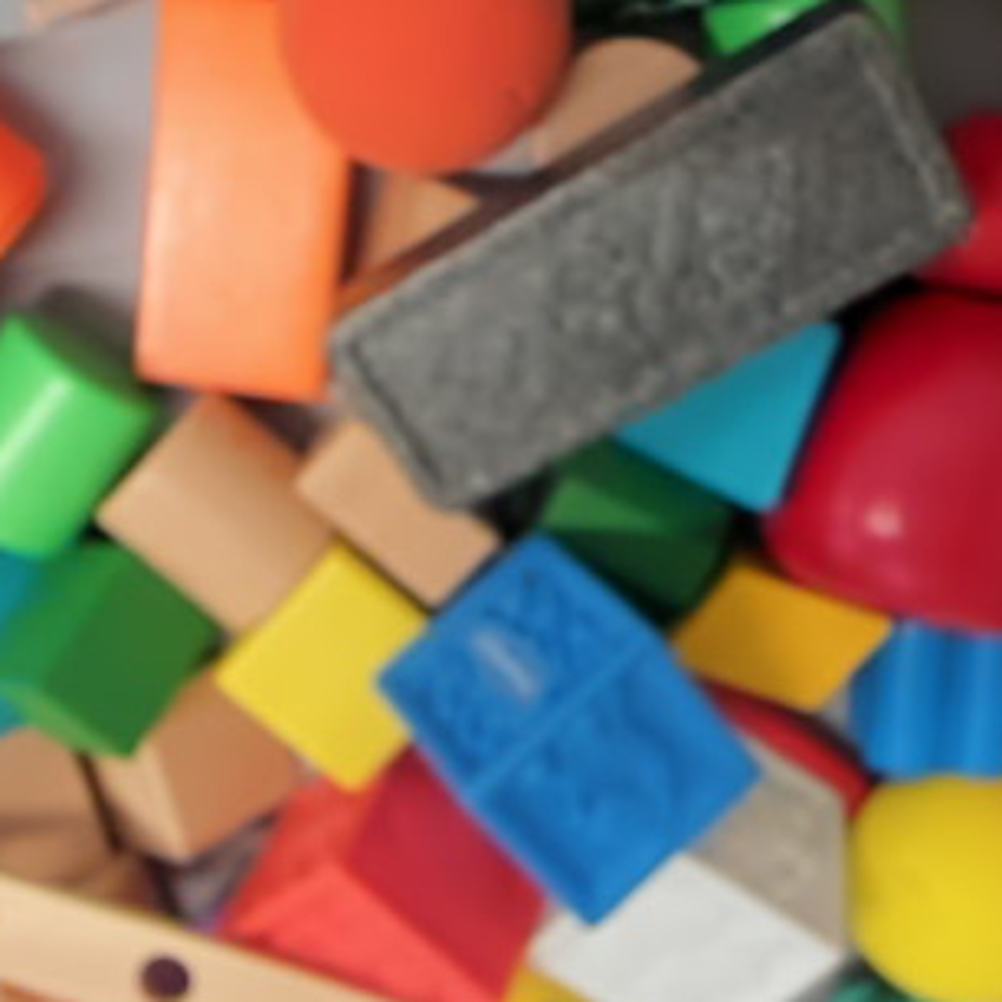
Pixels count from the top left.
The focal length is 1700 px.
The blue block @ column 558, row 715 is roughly five centimetres across.
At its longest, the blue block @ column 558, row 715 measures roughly seven centimetres.
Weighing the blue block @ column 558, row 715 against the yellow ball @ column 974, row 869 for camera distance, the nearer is the blue block.
